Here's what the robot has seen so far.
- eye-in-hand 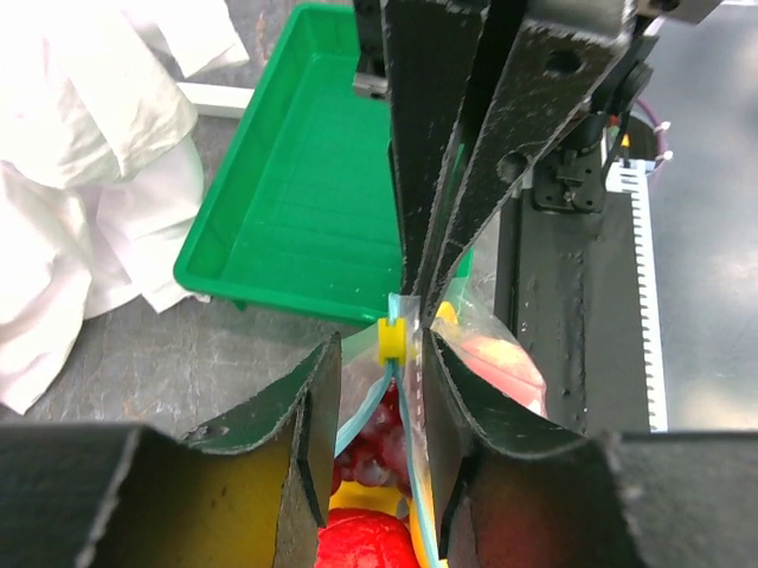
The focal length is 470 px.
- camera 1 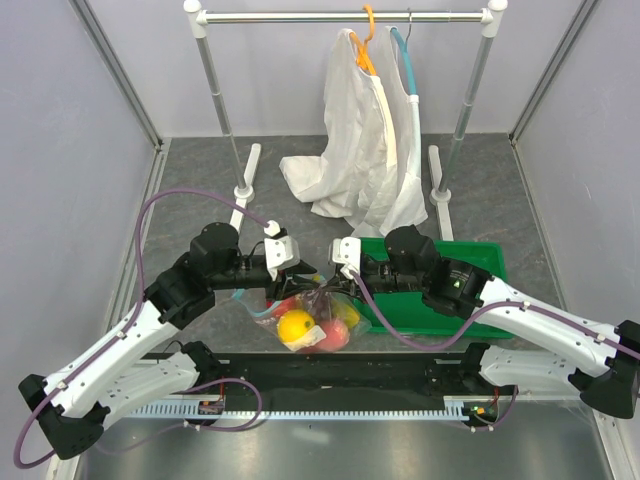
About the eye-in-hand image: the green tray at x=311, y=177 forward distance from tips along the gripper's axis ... 32.8 centimeters
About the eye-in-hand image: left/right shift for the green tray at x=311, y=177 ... 7.8 centimeters to the left
